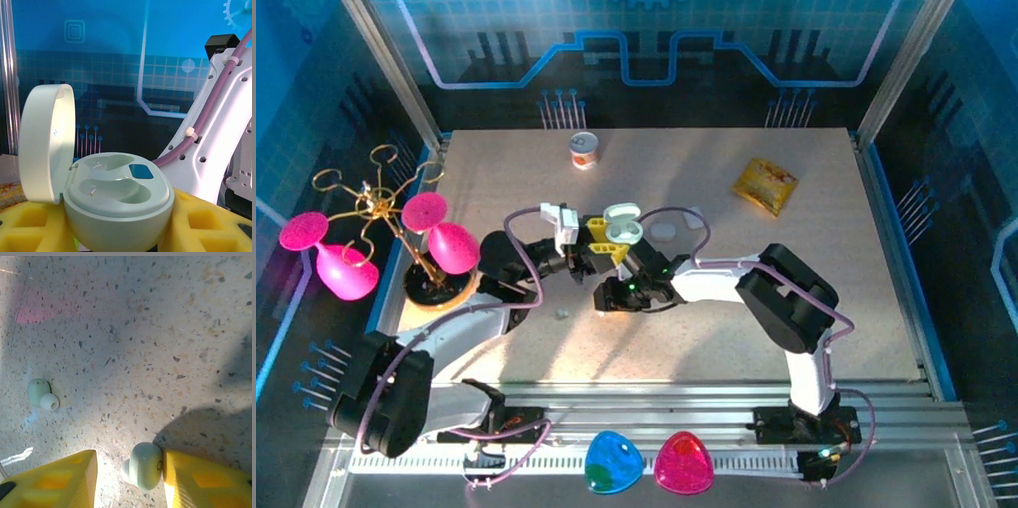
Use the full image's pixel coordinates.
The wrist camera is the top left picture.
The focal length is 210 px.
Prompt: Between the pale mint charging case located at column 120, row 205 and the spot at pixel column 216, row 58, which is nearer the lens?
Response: That would be the pale mint charging case located at column 120, row 205.

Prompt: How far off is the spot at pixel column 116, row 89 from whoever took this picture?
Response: The spot at pixel column 116, row 89 sits about 735 millimetres away.

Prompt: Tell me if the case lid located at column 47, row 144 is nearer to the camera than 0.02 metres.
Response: no

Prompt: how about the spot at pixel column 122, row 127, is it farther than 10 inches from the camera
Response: yes

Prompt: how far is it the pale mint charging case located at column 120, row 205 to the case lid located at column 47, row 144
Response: Straight line: 27 millimetres.

